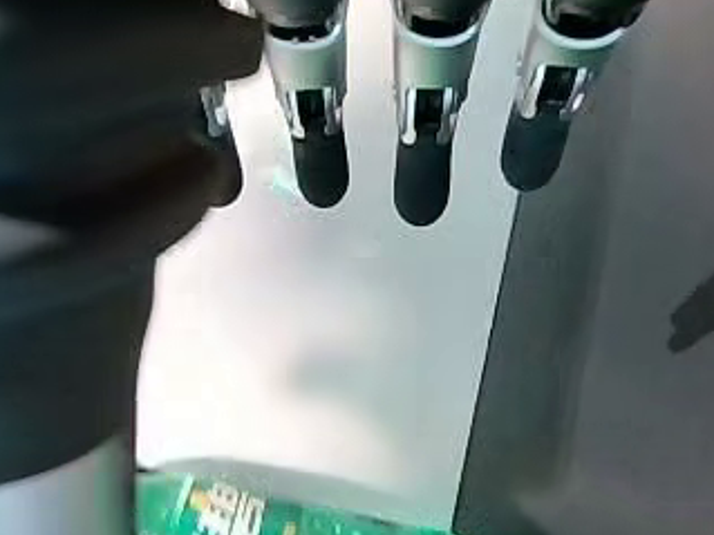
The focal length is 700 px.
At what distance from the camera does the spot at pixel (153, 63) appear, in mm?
52
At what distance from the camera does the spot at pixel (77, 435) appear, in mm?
61
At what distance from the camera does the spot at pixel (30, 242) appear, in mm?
50
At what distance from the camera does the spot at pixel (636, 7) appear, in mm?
125
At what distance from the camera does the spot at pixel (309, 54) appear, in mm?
151
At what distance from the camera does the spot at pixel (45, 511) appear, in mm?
62
